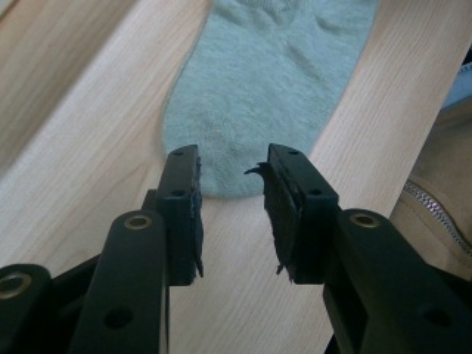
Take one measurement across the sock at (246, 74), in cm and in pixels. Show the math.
Physical size ≈ 8.1 cm
Endpoints: (194, 49), (327, 115)
Size in the image = sqrt((327 - 194)^2 + (115 - 49)^2) = 148 px
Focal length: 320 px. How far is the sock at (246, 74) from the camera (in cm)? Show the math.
Distance from the camera = focal length * physical size / size in the image = 320 * 8.1 / 148 = 17.5 cm
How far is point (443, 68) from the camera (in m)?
0.197
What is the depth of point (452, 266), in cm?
19.8
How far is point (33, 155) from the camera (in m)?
0.143
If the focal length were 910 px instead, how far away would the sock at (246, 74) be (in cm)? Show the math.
Distance from the camera = focal length * physical size / size in the image = 910 * 8.1 / 148 = 49.8 cm
